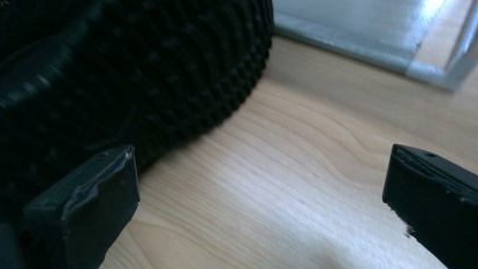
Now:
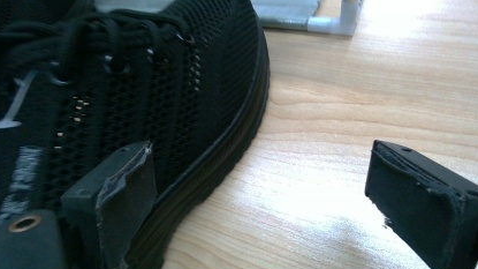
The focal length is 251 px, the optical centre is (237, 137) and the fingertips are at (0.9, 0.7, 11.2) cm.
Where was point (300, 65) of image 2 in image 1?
[385, 108]
